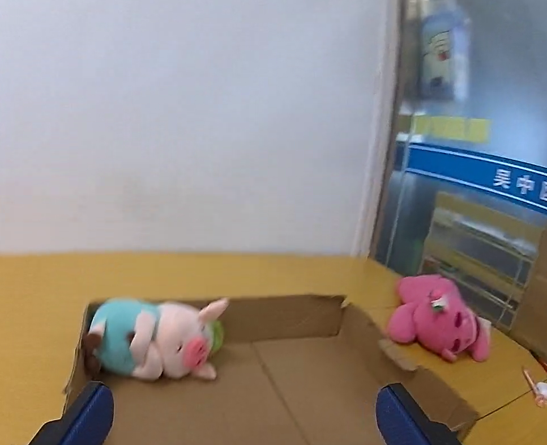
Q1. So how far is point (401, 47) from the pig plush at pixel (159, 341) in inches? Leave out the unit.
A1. 49.8

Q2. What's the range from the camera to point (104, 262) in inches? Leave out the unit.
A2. 33.1

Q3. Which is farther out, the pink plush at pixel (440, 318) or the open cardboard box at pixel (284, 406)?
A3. pink plush

